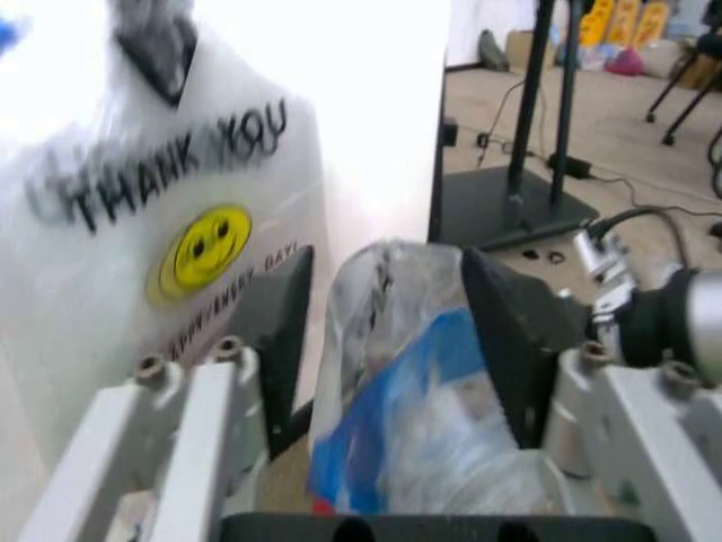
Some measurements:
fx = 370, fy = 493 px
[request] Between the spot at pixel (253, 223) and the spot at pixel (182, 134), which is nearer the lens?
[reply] The spot at pixel (182, 134)
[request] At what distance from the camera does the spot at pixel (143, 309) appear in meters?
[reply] 0.366 metres
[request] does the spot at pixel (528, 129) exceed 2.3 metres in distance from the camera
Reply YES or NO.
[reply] NO
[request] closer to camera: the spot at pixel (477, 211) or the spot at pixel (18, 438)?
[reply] The spot at pixel (18, 438)
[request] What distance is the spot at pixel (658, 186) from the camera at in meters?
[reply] 1.617 metres
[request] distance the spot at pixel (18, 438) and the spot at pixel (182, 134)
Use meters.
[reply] 0.255 metres
